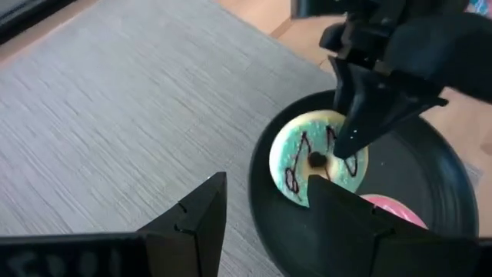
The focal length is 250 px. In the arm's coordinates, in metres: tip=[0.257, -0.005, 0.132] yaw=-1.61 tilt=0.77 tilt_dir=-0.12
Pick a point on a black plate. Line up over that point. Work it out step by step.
Black plate: at (416, 174)
Spot straight below the gripper: (250, 214)
Error right in the picture ≈ 0.160 m
Error up in the picture ≈ 0.040 m
Picture right, in the arm's axes = (cos(yaw), sin(yaw)) = (cos(-1.61), sin(-1.61)) = (-0.039, -0.999)
Picture up, in the arm's axes = (-sin(yaw), cos(yaw)) = (0.999, -0.039)
Move = error right * picture right + error up * picture up = 0.160 * (-0.039, -0.999) + 0.040 * (0.999, -0.039) = (0.034, -0.161) m
Target = tip + move = (0.257, -0.005) + (0.034, -0.161) = (0.291, -0.166) m
Distance to move = sqrt(0.034^2 + (-0.161)^2) = 0.165 m
Lined up already (within 0.02 m)? 0.165 >= 0.02, so no
